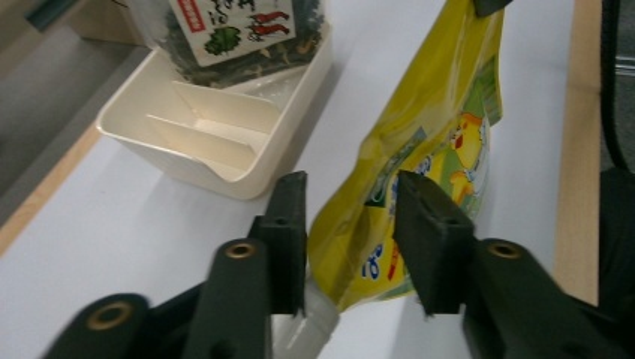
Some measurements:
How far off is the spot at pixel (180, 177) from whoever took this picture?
approx. 12.8 inches

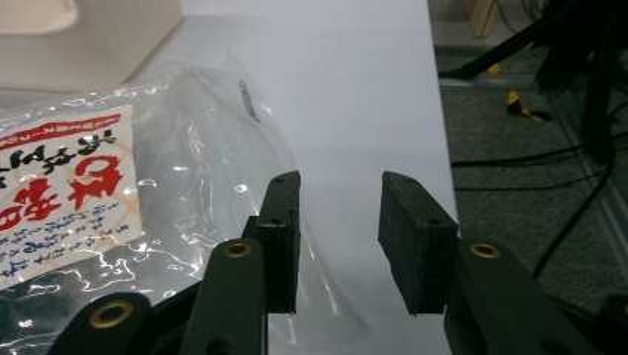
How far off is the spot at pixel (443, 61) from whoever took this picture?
approx. 51.0 inches

